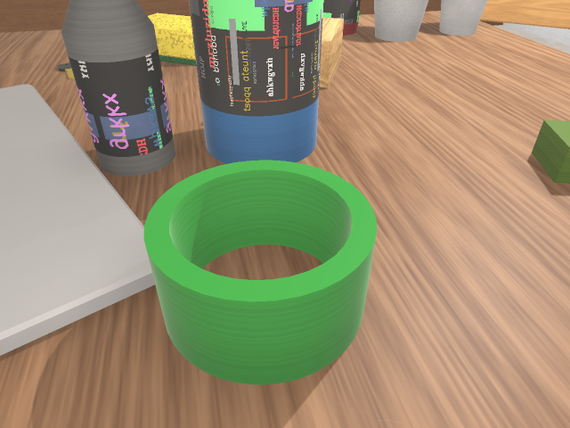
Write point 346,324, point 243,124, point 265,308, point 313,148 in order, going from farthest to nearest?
point 313,148 > point 243,124 > point 346,324 > point 265,308

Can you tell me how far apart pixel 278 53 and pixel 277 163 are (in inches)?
3.40

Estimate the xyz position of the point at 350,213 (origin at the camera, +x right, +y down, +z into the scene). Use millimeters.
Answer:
(28, 0, 181)

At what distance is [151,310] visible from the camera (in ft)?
0.654

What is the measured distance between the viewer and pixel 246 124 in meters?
0.286

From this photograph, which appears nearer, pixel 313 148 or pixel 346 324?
pixel 346 324

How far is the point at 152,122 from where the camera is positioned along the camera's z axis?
0.935ft

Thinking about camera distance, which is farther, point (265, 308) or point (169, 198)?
point (169, 198)

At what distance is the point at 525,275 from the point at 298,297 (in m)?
0.141

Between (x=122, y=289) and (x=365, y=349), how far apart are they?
0.114 metres

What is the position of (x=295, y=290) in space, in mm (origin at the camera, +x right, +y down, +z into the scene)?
(3, 26, 144)

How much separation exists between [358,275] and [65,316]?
129mm

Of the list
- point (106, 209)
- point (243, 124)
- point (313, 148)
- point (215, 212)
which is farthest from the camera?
point (313, 148)

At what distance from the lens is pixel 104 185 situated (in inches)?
10.45

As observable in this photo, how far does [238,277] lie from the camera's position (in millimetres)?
217

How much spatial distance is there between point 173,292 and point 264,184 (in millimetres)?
81

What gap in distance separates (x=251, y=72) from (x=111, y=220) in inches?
4.81

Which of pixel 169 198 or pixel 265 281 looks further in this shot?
pixel 169 198

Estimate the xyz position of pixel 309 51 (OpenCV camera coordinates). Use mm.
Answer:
(16, -105, 273)

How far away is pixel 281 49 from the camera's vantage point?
260 millimetres

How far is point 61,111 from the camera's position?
0.388 m

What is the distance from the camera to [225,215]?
0.717ft

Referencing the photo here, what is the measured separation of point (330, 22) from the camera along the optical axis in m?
0.467
